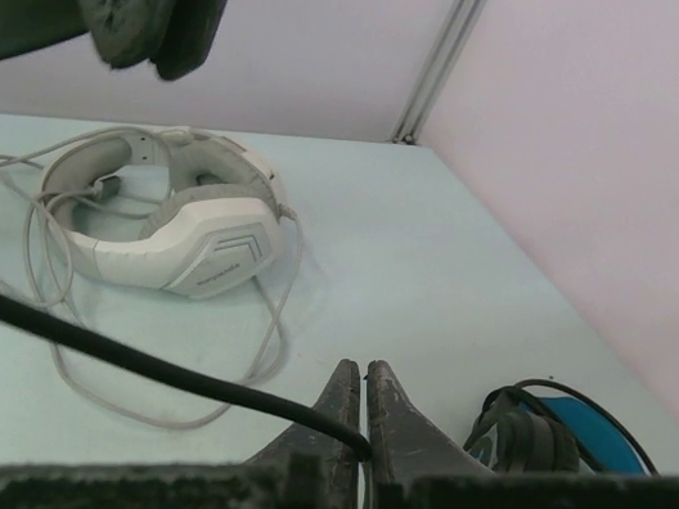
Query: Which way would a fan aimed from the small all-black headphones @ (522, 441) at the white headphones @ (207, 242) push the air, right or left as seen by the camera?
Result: left
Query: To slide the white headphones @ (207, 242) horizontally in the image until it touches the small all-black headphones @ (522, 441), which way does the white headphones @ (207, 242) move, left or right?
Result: right
